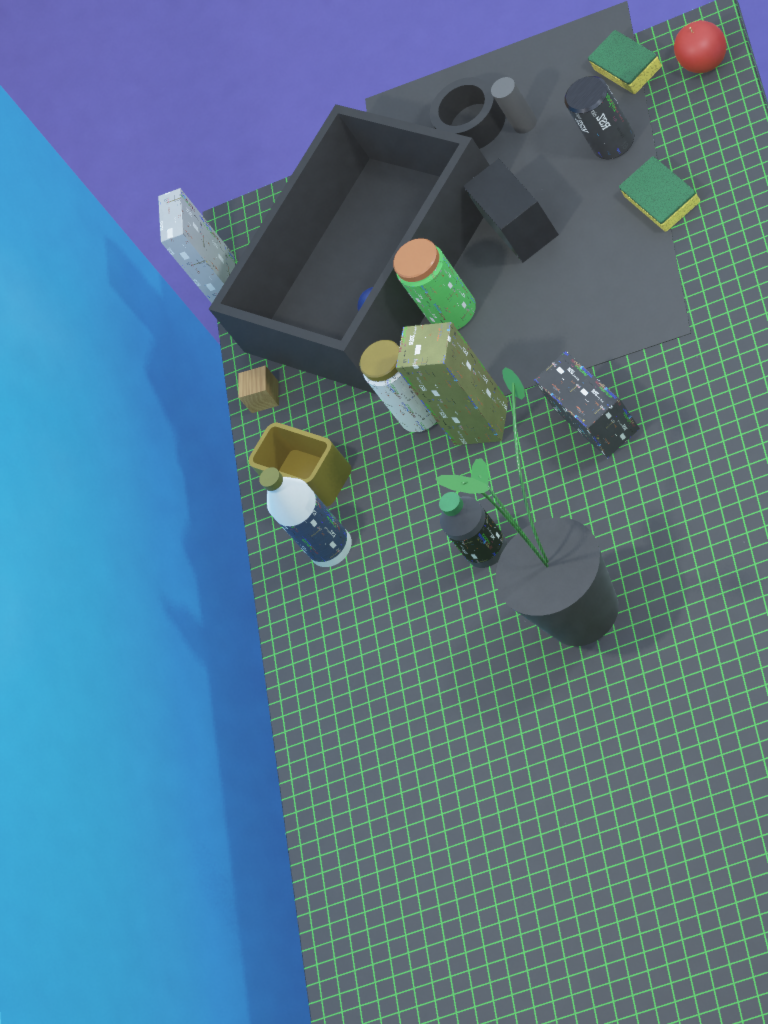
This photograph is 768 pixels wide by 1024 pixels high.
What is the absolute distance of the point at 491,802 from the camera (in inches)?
149.47

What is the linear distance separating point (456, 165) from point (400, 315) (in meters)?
0.23

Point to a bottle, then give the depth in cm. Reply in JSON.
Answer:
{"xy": [305, 518], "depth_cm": 400.3}

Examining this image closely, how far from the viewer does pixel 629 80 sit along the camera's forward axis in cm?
427.8

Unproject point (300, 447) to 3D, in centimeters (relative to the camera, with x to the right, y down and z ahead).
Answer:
(-12.1, -9.3, 420.8)

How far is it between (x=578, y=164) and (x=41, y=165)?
0.80 metres

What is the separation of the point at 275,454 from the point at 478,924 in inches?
32.75

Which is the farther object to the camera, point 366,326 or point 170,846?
point 366,326

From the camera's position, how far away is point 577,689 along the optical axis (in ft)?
12.56

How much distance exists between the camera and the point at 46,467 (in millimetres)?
3925

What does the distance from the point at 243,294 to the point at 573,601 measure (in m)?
0.85

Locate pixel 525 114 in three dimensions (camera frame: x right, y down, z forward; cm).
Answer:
(21.1, -59.2, 432.5)

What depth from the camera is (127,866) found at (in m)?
3.71

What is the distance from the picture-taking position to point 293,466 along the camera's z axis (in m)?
4.21

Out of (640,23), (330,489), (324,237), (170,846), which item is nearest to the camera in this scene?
(170,846)

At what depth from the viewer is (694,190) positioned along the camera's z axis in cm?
413.1

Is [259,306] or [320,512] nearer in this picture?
[320,512]

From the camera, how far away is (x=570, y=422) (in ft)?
13.22
